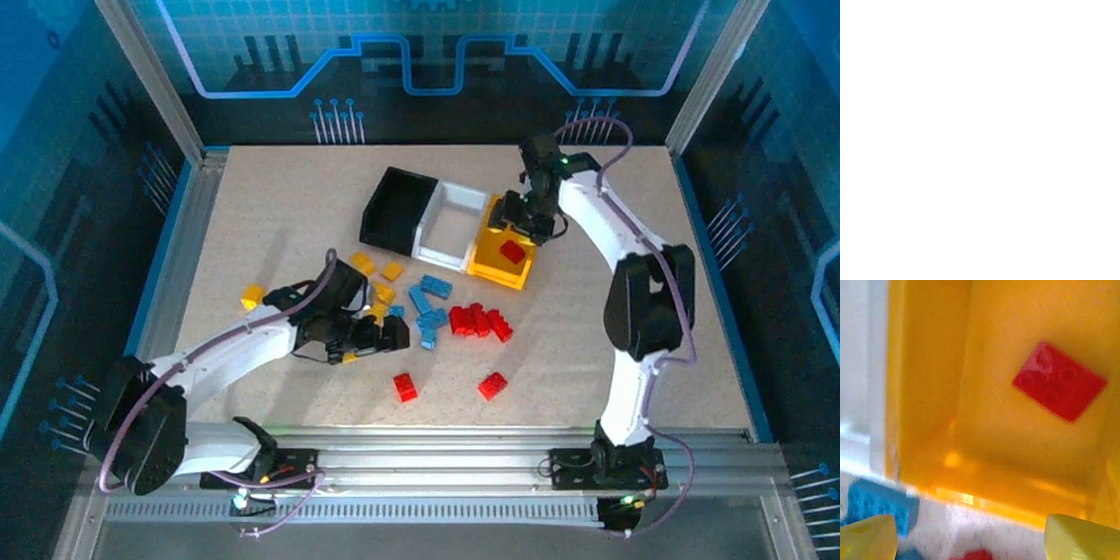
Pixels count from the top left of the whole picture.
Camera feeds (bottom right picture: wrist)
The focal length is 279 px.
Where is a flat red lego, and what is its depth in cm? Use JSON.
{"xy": [1060, 381], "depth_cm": 16.1}
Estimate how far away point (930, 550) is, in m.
0.264
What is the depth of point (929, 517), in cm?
25.2
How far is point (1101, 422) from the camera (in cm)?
17.6
